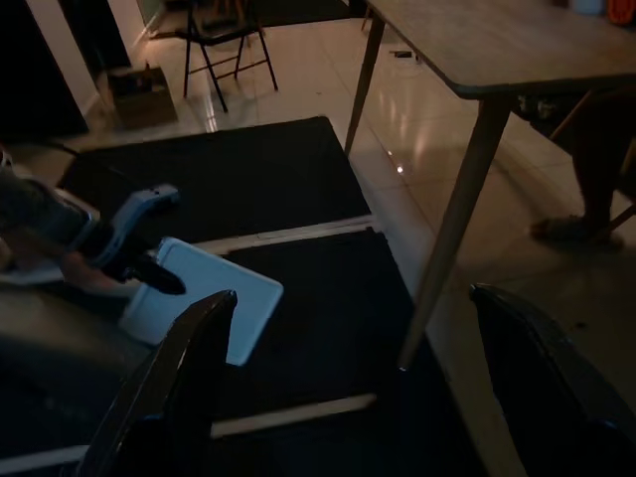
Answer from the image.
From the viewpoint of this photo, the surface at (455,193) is 73.8 cm away.
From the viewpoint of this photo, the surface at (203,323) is 8.8 cm away.
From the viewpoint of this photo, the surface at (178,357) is 7.7 cm away.
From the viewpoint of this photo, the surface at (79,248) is 48.8 cm away.
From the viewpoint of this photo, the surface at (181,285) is 56.9 cm away.
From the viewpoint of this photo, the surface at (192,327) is 8.6 cm away.
